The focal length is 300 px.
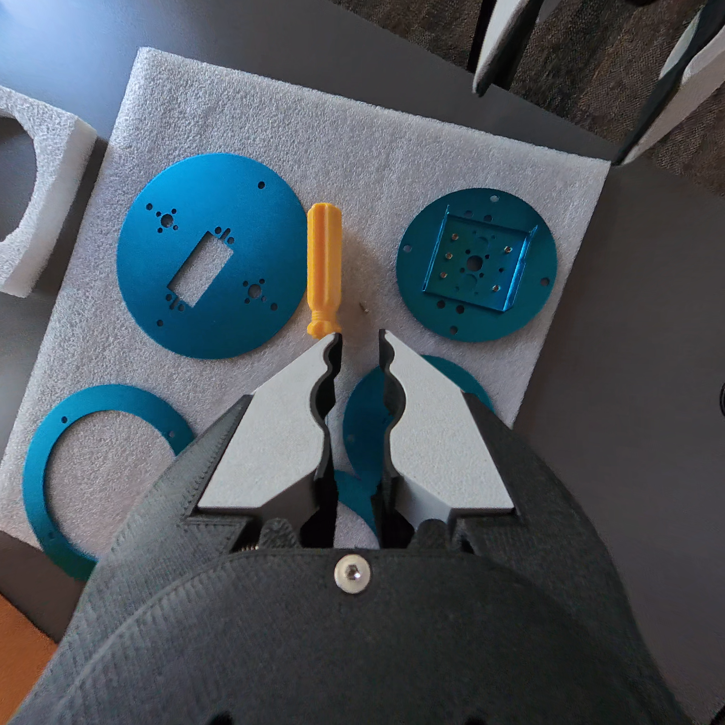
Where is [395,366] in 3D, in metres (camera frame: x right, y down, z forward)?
(0.012, 0.002, 0.107)

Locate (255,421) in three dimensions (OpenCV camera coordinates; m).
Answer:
(-0.030, 0.017, 0.086)

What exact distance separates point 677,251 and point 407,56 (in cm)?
17.7

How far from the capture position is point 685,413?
15.0cm

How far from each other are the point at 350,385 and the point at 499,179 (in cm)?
13.5

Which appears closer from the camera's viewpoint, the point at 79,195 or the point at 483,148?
the point at 483,148

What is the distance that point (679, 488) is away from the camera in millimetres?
150

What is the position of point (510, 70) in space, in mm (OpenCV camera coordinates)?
(263, -520, 541)

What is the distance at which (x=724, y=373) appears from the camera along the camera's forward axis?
0.149 metres

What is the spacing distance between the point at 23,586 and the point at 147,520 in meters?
0.240

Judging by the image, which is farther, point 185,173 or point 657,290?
point 185,173

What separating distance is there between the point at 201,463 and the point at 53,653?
0.775ft

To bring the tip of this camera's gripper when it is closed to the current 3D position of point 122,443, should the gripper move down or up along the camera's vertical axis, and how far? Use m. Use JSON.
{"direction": "down", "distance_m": 0.063}

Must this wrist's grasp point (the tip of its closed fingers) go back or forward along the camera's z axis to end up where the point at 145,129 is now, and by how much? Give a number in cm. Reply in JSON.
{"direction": "forward", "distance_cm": 3.2}

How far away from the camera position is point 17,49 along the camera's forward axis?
0.201m

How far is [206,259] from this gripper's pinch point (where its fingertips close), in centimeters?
10.5

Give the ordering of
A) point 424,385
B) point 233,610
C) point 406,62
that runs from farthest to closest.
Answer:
point 406,62 > point 424,385 > point 233,610

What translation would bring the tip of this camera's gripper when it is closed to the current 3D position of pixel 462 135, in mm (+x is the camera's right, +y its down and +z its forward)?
(54, -108, 11)

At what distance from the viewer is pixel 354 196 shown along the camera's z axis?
0.557 ft

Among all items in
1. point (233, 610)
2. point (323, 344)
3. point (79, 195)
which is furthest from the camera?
point (79, 195)

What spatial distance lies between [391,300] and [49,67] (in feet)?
0.896

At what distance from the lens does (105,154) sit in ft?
0.615

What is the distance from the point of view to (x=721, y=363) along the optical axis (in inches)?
5.87

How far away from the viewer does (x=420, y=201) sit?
165mm

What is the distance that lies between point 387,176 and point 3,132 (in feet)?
0.845

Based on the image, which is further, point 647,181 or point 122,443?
point 122,443

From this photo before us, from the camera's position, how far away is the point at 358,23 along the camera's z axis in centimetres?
17.5
